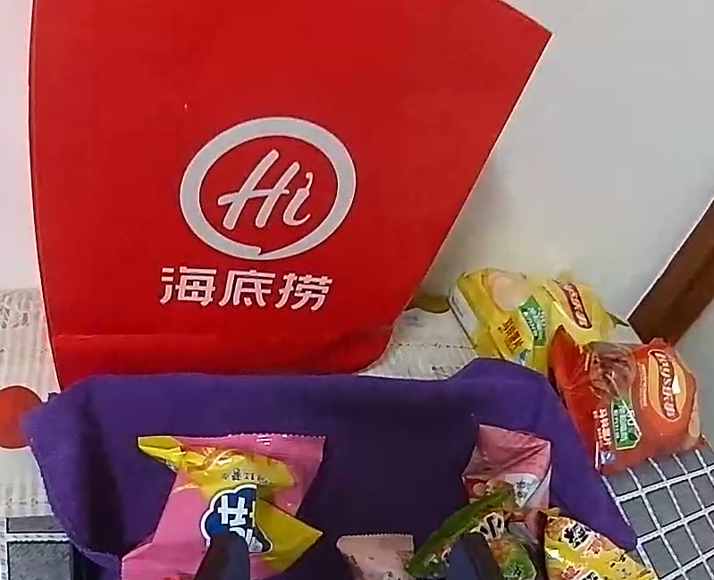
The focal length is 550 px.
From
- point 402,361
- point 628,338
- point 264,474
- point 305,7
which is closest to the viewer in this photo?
point 305,7

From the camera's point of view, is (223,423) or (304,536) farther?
(223,423)

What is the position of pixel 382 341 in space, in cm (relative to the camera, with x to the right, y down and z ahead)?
(1.7, 3.6, 37.7)

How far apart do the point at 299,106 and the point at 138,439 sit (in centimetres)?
18.7

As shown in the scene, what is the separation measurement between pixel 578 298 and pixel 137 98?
421 mm

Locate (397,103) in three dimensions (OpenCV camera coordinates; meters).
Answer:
(0.018, -0.087, 0.243)

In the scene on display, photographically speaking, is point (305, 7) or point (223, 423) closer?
point (305, 7)

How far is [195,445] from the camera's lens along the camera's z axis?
25.3cm

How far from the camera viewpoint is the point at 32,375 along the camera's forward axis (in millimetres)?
313

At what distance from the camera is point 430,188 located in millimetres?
287

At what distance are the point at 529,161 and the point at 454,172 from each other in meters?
0.21

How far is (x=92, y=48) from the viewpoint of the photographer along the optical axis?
0.18m

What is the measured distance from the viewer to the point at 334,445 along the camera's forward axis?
330 mm

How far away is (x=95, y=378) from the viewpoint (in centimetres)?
28.3

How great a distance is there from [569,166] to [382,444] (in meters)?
0.32

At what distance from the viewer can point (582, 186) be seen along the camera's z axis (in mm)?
499

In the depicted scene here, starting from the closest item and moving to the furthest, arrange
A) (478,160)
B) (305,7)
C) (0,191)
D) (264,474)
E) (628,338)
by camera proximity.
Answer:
(305,7) < (264,474) < (478,160) < (0,191) < (628,338)

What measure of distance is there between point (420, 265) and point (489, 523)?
0.508 ft

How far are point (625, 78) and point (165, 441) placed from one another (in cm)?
45.7

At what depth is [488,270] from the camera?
0.47 meters

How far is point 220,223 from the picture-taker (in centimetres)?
26.4

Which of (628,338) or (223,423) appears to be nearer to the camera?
(223,423)

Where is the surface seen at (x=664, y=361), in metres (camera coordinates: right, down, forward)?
(0.276, 0.052, 0.435)
